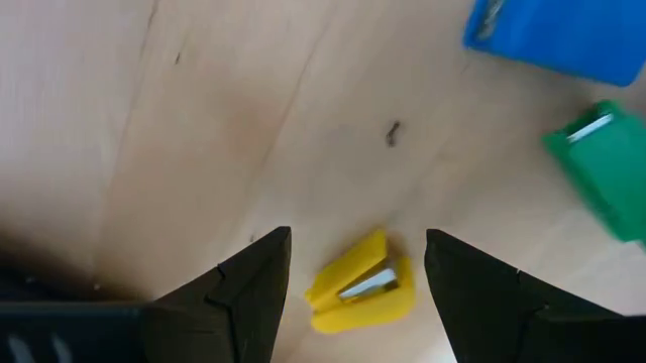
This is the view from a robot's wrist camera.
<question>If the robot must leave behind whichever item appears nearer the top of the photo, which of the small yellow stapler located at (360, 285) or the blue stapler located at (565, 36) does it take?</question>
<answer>the small yellow stapler</answer>
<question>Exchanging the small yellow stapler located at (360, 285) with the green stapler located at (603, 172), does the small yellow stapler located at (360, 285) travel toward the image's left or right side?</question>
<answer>right</answer>
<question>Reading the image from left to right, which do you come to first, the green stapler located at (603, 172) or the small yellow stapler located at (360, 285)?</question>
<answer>the small yellow stapler</answer>
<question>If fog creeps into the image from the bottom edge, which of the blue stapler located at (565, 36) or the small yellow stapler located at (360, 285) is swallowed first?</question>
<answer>the small yellow stapler</answer>
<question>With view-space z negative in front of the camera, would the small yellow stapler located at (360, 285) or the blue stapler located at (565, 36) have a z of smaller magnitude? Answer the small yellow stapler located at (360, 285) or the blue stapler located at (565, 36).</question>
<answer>the blue stapler</answer>
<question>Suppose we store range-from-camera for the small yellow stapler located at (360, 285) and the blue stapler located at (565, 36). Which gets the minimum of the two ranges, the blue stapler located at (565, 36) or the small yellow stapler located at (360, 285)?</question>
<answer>the blue stapler</answer>
